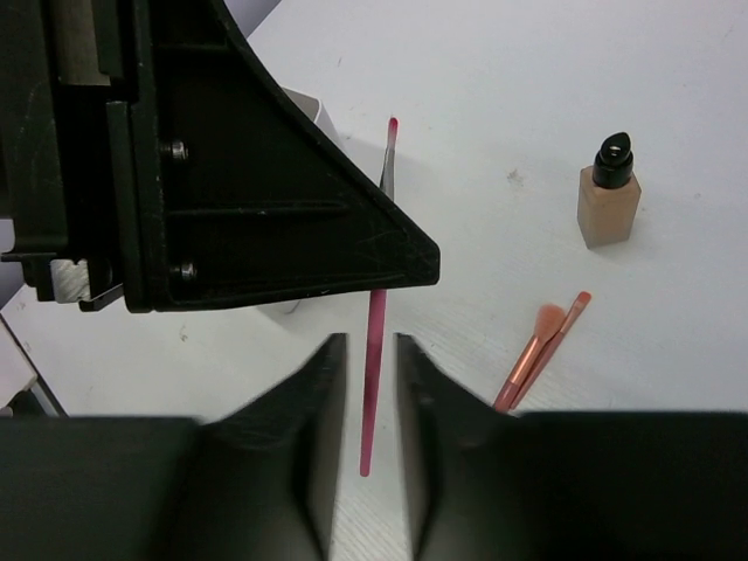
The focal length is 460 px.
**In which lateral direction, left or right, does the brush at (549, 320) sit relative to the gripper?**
right

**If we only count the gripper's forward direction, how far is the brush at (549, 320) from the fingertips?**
That'd be 12 cm.

